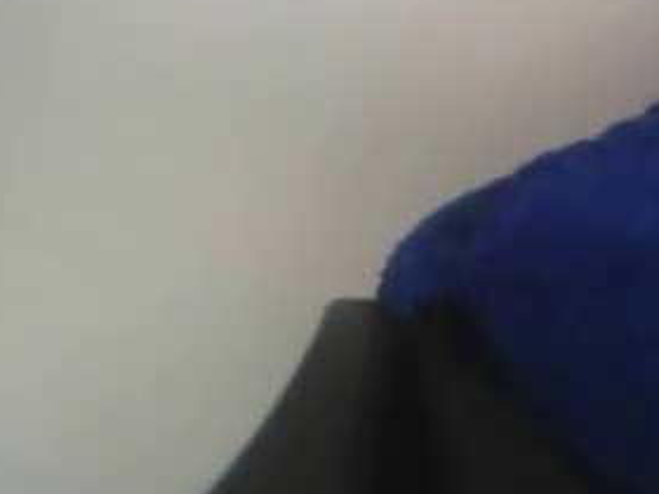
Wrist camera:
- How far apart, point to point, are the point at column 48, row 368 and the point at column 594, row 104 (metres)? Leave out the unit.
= 0.118
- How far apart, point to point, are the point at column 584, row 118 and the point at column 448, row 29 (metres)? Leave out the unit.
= 0.029
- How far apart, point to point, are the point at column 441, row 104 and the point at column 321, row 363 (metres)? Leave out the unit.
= 0.095
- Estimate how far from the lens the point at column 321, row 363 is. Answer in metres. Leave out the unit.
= 0.103
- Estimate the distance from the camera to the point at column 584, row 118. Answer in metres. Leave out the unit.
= 0.176
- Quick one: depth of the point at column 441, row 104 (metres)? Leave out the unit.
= 0.190
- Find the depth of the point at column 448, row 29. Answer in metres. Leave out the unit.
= 0.190
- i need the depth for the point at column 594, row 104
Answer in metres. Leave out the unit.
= 0.176
